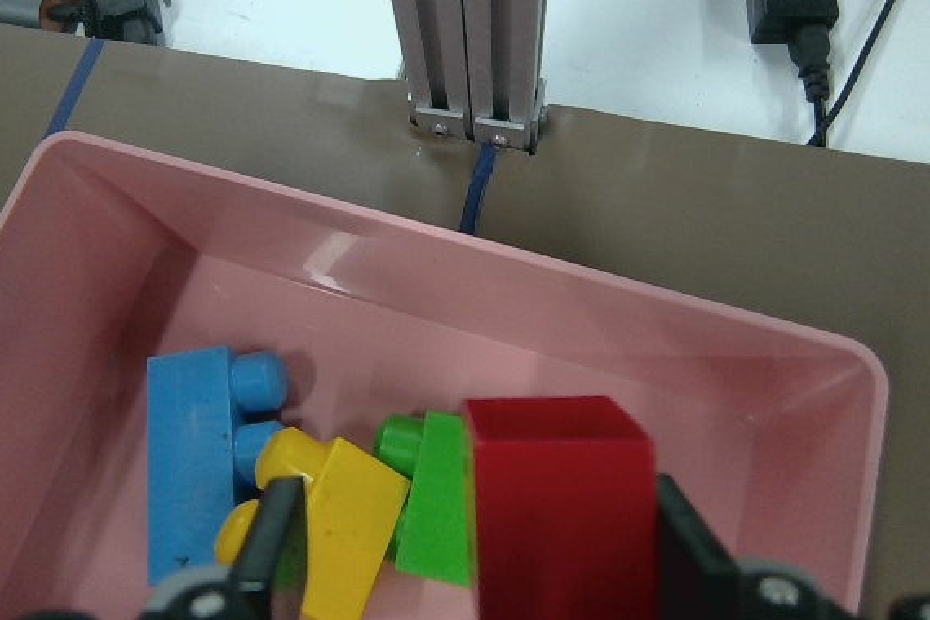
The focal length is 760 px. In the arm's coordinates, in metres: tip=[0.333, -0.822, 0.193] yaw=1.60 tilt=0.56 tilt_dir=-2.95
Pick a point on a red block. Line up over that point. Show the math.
Red block: pixel (558, 490)
Where the gripper would land: (467, 509)
Error right in the image ≈ 0.019 m
Error up in the image ≈ 0.000 m
Image right, in the arm's axes = (cos(yaw), sin(yaw)) = (cos(1.60), sin(1.60)) = (-0.029, 1.000)
Image up, in the arm's axes = (-sin(yaw), cos(yaw)) = (-1.000, -0.029)
Move = error right × image right + error up × image up = 0.019 × (-0.029, 1.000) + 0.000 × (-1.000, -0.029) = (-0.001, 0.019) m
Goal = tip + move = (0.333, -0.822) + (-0.001, 0.019) = (0.332, -0.803) m
Length of the move = √((-0.001)² + 0.019²) = 0.019 m
Lined up before moving (within 0.02 m)? 0.019 < 0.02, so yes
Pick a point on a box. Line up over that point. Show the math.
Box: pixel (98, 229)
Where the gripper would land: (467, 509)
Error right in the image ≈ -0.169 m
Error up in the image ≈ 0.140 m
Image right, in the arm's axes = (cos(yaw), sin(yaw)) = (cos(1.60), sin(1.60)) = (-0.029, 1.000)
Image up, in the arm's axes = (-sin(yaw), cos(yaw)) = (-1.000, -0.029)
Move = error right × image right + error up × image up = -0.169 × (-0.029, 1.000) + 0.140 × (-1.000, -0.029) = (-0.135, -0.173) m
Goal = tip + move = (0.333, -0.822) + (-0.135, -0.173) = (0.198, -0.995) m
Length of the move = √((-0.135)² + (-0.173)²) = 0.219 m
Lined up before moving (within 0.02 m)? 0.219 ≥ 0.02, so no
